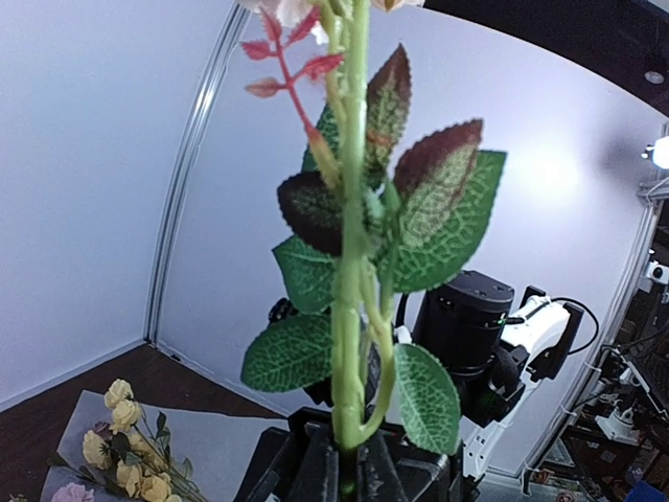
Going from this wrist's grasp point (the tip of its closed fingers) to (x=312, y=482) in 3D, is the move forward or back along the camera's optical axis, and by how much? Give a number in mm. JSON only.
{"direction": "back", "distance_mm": 29}

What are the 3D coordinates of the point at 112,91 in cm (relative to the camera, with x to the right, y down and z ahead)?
(-42.0, -30.9, 49.4)

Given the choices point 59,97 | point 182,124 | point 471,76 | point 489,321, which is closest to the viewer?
point 489,321

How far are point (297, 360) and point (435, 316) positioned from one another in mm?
132

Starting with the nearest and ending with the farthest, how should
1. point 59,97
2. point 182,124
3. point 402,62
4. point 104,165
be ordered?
1. point 402,62
2. point 59,97
3. point 104,165
4. point 182,124

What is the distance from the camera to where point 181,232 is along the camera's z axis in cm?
80.4

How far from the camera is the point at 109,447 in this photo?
0.408 metres

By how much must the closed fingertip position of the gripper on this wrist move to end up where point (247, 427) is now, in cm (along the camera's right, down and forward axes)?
(-19.6, 28.3, 54.9)

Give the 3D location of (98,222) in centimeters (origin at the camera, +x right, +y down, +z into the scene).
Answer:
(-48.1, -7.7, 57.5)

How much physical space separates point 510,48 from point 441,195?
74.3 cm

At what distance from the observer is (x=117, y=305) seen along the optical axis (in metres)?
0.692

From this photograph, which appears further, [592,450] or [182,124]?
[592,450]

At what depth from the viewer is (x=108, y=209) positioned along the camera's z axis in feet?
1.940

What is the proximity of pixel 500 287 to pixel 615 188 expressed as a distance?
0.603 meters

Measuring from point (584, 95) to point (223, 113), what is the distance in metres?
0.813

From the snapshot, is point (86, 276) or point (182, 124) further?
point (182, 124)

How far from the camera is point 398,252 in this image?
3.24 inches

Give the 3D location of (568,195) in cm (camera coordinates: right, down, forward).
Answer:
(45.4, -13.4, 60.3)

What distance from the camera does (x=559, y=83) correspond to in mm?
575

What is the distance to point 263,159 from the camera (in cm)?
73.5

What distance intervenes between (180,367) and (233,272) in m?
0.267

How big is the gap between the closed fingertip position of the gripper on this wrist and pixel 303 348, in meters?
0.031

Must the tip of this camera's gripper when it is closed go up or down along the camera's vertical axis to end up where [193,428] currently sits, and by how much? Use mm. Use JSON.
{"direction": "down", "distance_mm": 265}

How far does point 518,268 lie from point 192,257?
0.736 m

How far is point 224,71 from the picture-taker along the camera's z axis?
0.734 m

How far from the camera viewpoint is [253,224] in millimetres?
757

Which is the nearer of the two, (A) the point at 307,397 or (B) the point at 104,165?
(B) the point at 104,165
